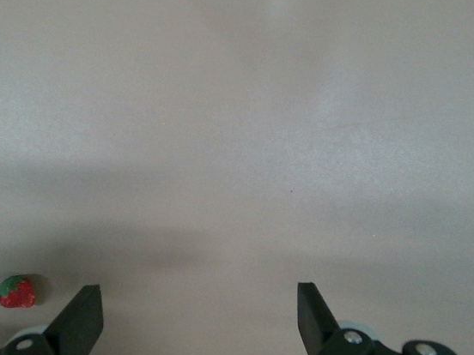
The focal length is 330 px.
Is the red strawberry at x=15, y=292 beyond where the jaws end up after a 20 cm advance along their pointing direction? No.
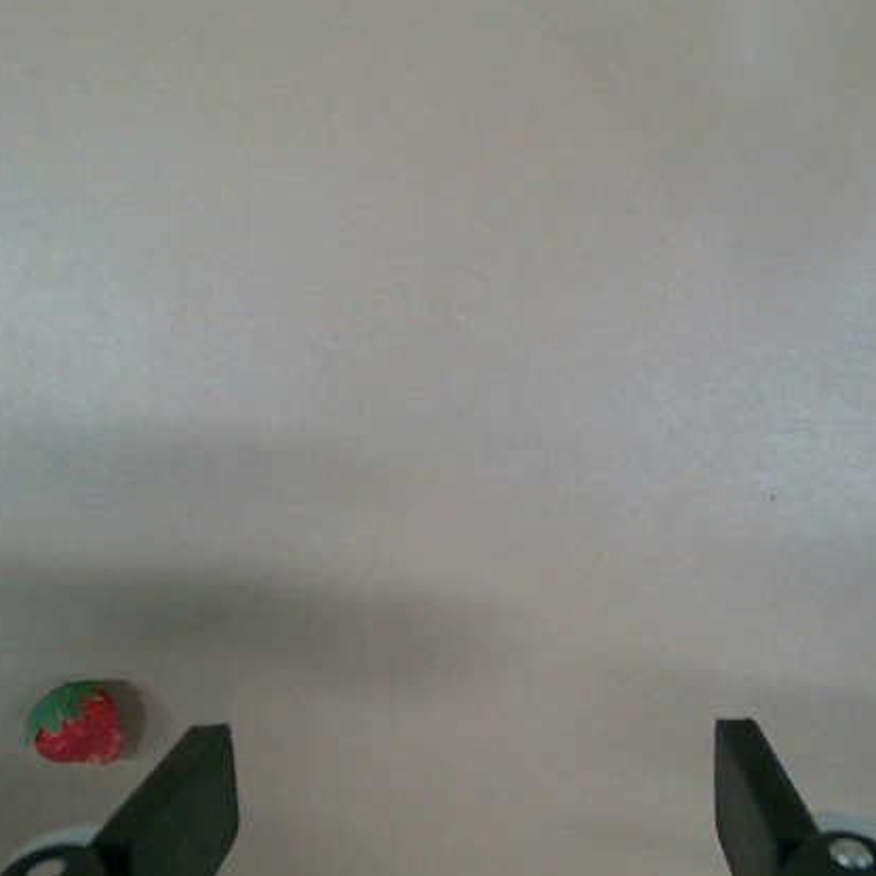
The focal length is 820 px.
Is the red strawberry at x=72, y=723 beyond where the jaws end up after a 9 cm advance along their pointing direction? Yes.
